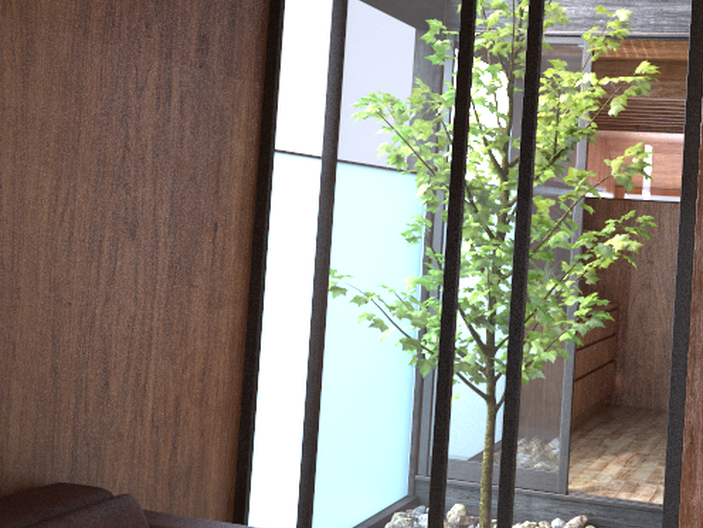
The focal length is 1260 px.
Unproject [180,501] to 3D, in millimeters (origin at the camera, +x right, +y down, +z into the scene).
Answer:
(-552, 768, 4215)

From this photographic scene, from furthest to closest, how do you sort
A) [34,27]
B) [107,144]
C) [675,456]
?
1. [675,456]
2. [107,144]
3. [34,27]

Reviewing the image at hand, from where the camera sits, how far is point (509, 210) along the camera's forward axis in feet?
14.0

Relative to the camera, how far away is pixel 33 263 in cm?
335

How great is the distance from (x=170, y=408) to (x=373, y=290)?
801 mm

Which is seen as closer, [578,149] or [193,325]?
[193,325]

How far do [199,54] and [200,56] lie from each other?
0.01 meters

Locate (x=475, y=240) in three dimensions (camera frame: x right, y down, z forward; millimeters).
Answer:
(426, -80, 4302)

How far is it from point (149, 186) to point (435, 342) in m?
1.13

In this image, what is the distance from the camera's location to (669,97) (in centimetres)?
724

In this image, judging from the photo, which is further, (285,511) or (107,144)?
(285,511)

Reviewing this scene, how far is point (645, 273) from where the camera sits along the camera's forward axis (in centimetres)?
935

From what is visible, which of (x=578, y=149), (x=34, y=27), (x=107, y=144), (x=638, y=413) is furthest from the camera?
(x=638, y=413)

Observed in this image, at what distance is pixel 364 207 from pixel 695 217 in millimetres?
1134

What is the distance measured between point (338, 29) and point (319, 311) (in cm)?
100

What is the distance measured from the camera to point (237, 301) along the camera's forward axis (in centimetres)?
447

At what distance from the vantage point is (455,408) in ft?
14.2

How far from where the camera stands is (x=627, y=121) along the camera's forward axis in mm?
9215

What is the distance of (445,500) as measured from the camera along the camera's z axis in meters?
4.36

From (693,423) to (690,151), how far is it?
34.1 inches

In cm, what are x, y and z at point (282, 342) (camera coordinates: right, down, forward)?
(-24, 28, 452)

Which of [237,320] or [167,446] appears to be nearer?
[167,446]

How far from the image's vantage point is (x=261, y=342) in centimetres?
455
